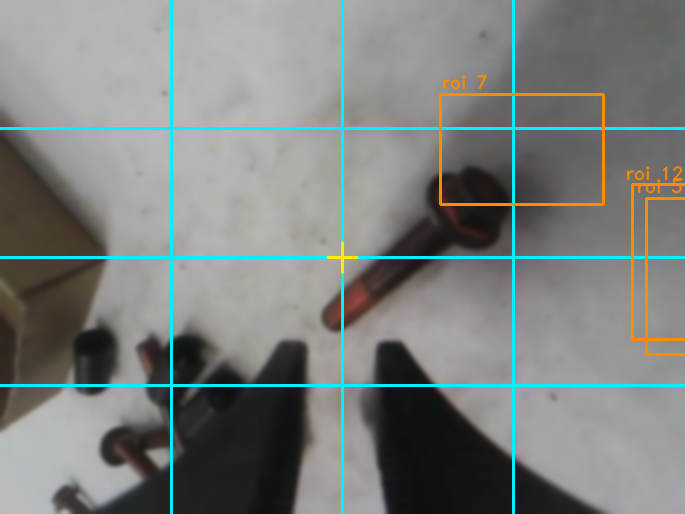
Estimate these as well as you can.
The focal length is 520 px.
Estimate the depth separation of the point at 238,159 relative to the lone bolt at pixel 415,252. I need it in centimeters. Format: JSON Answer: {"value_cm": 3.4}
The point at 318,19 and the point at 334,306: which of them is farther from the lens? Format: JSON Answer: {"value": "point at 334,306"}
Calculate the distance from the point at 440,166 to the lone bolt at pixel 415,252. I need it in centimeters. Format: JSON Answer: {"value_cm": 2.3}
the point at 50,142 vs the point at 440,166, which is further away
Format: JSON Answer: {"value": "point at 50,142"}
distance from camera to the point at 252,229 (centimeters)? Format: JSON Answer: {"value_cm": 18.1}
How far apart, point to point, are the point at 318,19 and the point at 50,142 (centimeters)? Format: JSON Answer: {"value_cm": 15.4}
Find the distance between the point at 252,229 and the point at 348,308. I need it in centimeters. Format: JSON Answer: {"value_cm": 4.5}
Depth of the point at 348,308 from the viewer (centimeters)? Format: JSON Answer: {"value_cm": 16.2}
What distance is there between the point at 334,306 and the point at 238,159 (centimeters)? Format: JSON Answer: {"value_cm": 5.7}
